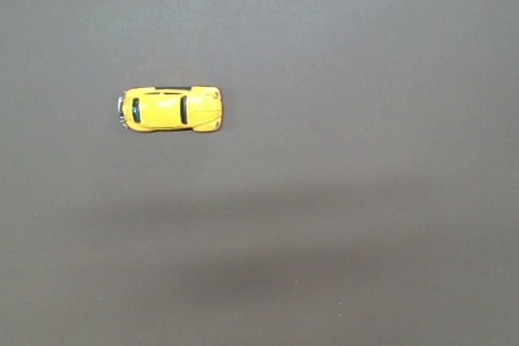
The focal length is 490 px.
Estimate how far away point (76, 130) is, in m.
0.539
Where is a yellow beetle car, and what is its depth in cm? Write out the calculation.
Location: (148, 110)
Endpoints: (119, 108), (222, 108)
Size in the image = 222 - 119 = 103 px
True size ≈ 11.0 cm
Distance = focal length · true size / size in the image = 490 · 11.0 / 103 = 52.3 cm
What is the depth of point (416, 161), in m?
0.544
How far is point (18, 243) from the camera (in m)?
0.570
